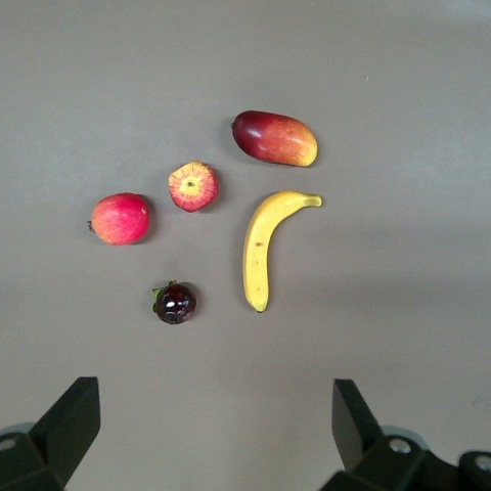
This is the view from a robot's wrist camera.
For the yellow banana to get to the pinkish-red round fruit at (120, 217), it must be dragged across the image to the left.
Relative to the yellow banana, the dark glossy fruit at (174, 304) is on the left in the image.
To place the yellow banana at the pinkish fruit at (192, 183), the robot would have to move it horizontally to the left in the image.
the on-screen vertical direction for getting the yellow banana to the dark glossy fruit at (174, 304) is down
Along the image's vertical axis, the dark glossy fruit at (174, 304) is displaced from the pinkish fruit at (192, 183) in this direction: down.
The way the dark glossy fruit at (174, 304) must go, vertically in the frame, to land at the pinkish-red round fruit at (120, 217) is up.
